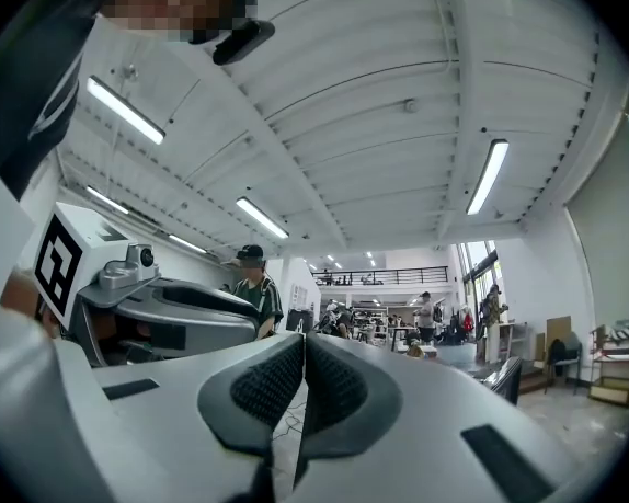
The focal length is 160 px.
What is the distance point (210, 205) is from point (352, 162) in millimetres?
2686

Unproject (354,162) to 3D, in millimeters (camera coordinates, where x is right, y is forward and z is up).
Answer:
(503, 1880, 1092)

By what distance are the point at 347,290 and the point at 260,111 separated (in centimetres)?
499.6

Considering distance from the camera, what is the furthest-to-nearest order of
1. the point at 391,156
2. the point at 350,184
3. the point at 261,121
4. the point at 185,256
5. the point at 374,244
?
the point at 185,256 → the point at 374,244 → the point at 350,184 → the point at 391,156 → the point at 261,121

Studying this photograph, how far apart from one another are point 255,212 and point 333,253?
2.06m

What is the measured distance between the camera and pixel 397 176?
1.99 m

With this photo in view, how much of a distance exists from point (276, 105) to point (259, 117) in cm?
21.9

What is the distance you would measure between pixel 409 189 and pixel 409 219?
834 mm

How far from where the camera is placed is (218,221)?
11.417ft

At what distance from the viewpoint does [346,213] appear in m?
2.87

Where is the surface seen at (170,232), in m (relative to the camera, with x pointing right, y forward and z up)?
(-4.171, 3.819, 0.538)

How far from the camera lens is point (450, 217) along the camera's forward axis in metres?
2.23

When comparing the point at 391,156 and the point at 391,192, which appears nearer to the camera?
the point at 391,156

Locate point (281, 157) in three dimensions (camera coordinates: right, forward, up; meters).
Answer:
(-0.377, 1.737, 1.095)

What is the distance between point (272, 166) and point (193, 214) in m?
2.55

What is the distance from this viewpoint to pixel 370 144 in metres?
1.61

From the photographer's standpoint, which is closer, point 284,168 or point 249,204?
point 284,168

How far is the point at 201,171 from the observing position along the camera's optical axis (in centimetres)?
208.4

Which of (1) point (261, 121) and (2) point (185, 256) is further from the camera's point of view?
(2) point (185, 256)

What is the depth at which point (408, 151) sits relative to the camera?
1613 mm

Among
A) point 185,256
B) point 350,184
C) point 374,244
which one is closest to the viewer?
point 350,184

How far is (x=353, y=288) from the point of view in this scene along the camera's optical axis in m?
5.20

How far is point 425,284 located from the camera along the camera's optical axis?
4.78 meters
